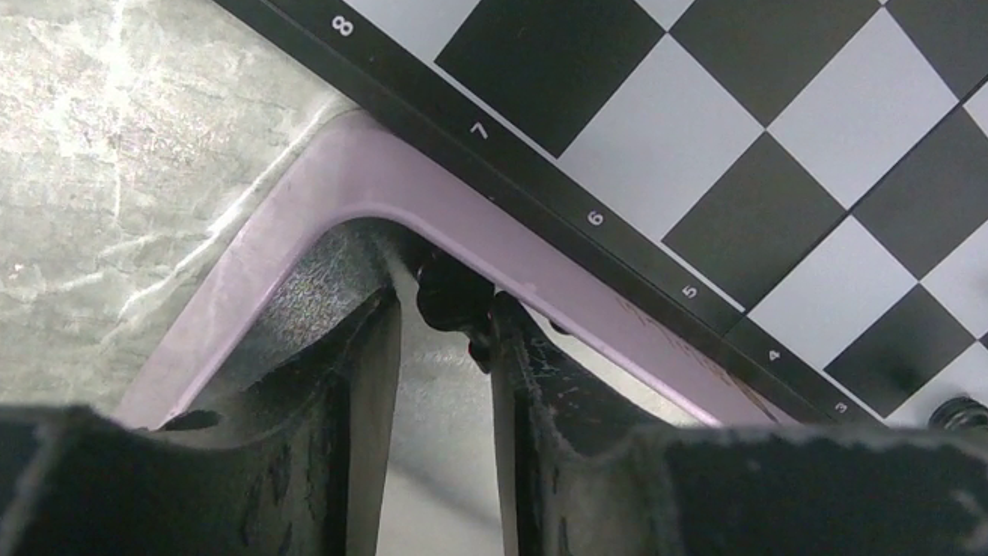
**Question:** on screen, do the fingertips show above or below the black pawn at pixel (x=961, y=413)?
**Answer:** above

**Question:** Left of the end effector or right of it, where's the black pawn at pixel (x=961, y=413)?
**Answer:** right

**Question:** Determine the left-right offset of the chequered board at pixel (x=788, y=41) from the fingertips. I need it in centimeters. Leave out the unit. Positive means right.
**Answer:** 6.8

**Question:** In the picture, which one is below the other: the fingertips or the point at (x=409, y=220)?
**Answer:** the fingertips

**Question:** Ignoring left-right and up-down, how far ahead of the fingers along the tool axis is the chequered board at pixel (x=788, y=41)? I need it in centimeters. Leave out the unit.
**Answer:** 2.8

